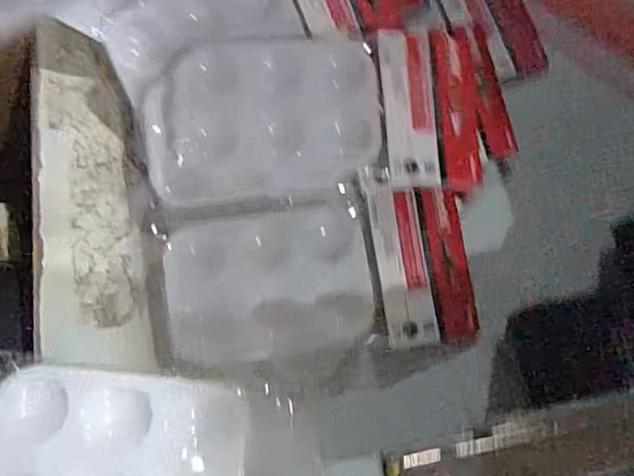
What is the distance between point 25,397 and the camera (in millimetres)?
265

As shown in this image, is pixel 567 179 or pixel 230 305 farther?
pixel 567 179

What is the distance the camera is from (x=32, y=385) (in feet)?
0.879

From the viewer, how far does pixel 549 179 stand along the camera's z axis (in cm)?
38.6

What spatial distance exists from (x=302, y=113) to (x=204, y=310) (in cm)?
13.7

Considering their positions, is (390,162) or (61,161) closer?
(390,162)

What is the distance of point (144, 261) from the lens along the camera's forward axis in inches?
14.55

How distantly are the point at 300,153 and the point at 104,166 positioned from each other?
14.7cm

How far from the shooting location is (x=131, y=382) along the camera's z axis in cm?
27.3

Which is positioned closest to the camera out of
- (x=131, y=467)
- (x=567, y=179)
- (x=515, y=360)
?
(x=131, y=467)

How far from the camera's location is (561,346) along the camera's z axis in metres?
0.331

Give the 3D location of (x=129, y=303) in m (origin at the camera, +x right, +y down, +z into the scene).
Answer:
(-0.122, 0.043, 0.362)

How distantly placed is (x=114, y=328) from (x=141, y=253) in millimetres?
51

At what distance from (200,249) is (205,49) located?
13.0cm

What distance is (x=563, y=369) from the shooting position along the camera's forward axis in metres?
0.324

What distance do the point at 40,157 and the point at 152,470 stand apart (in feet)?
0.785

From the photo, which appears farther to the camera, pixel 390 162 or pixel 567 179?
pixel 567 179

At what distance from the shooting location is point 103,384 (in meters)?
0.272

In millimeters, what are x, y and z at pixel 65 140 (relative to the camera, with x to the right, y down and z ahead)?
(-178, -69, 393)

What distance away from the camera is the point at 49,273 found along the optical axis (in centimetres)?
36.9

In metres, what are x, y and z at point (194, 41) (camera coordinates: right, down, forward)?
(-0.079, -0.127, 0.360)

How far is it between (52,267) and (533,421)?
0.316 meters

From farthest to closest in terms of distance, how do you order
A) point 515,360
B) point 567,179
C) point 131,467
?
point 567,179
point 515,360
point 131,467
